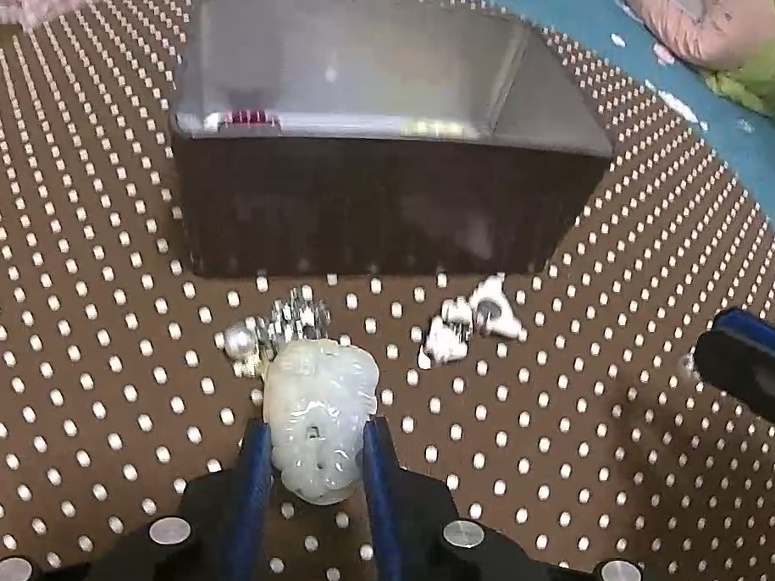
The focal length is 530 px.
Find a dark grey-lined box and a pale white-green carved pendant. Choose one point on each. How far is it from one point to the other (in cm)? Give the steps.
Dark grey-lined box: at (387, 132), depth: about 14.2 cm
Pale white-green carved pendant: at (318, 422), depth: about 13.0 cm
Difference in the image plane: about 8.0 cm
Depth difference = 14.2 - 13.0 = 1.2 cm
Distance = sqrt(difference in the image plane^2 + depth difference^2) = sqrt(8.0^2 + 1.2^2) = 8.1 cm
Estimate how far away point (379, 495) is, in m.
0.095
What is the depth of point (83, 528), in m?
0.139
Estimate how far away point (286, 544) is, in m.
0.144
